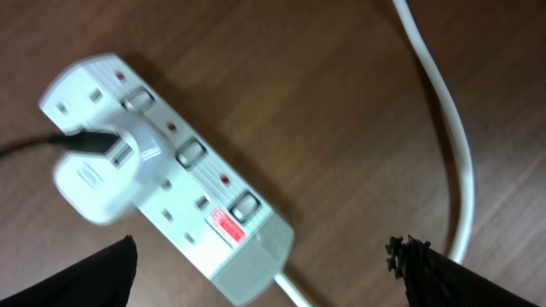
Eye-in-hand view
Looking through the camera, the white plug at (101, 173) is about 0.162 m away.
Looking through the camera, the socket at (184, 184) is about 0.194 m away.
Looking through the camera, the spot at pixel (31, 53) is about 0.226 m away.
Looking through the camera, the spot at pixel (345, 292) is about 0.212 m away.
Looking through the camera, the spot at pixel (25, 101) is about 0.224 m away.
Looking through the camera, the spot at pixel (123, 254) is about 0.086 m away.
